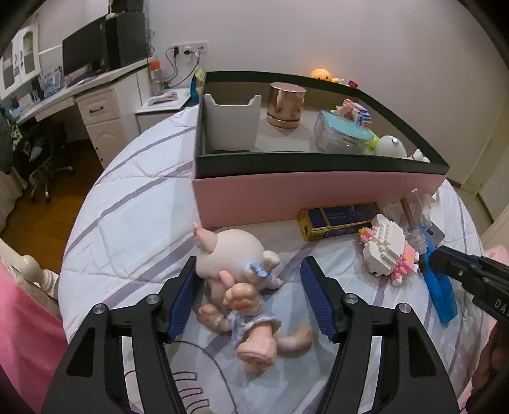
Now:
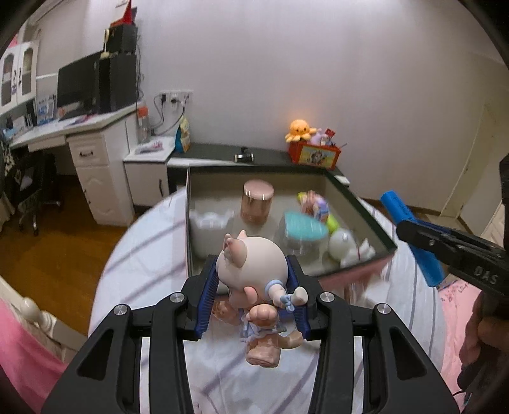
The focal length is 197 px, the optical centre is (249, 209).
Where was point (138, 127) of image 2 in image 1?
[150, 81]
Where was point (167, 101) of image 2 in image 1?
[180, 53]
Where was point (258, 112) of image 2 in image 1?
[277, 60]
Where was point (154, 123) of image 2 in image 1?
[167, 75]
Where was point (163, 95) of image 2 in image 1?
[175, 47]
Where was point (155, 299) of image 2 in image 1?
[148, 205]
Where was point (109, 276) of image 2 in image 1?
[97, 187]
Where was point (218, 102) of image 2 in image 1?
[234, 51]
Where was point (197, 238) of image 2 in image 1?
[212, 121]
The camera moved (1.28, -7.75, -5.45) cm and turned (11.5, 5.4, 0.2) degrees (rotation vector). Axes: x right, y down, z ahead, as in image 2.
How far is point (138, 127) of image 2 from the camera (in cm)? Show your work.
Match in image 1: (150, 81)
Lens distortion: too large to triangulate
Depth: about 110.6 cm
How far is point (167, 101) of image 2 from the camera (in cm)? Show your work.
Match in image 1: (180, 53)
Lens distortion: too large to triangulate
Depth: about 113.2 cm
